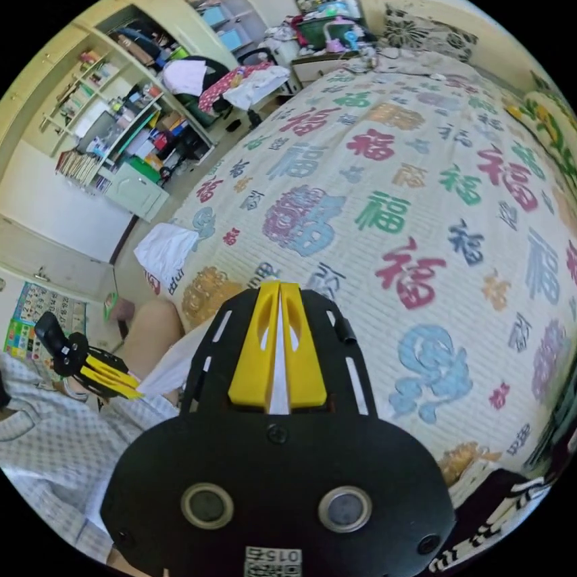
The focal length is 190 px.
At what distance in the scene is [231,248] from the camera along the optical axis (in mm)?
378

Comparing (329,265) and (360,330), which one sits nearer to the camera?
(360,330)

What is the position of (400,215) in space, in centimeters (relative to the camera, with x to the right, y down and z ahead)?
(17.9, -11.5, 25.8)

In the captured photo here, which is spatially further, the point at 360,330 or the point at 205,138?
the point at 205,138

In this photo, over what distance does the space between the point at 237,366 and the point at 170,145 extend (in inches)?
85.93

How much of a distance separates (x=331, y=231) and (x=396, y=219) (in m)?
0.107

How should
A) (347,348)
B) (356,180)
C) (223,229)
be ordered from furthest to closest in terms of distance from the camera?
(223,229)
(356,180)
(347,348)

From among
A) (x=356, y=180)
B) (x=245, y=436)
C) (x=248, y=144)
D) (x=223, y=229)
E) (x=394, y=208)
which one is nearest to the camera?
(x=245, y=436)

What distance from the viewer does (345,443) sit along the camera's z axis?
0.042 m

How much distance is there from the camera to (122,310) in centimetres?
113.5

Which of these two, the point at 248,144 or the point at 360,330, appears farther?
the point at 248,144

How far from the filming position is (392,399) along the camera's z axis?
7.88 inches

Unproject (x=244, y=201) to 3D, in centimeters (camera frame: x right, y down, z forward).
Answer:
(-9.9, -19.9, 40.2)

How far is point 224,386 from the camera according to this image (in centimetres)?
6.1

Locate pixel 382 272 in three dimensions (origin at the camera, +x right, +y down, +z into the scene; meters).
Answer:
(0.133, -0.023, 0.250)

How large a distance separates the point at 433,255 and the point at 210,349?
0.963ft

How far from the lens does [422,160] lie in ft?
0.861

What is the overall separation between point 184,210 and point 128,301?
1276 mm

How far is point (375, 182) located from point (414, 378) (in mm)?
319

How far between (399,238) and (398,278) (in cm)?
6.4

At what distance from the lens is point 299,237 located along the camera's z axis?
0.320 meters

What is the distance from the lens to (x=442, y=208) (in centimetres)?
23.0

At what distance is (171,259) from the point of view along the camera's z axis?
0.421 metres
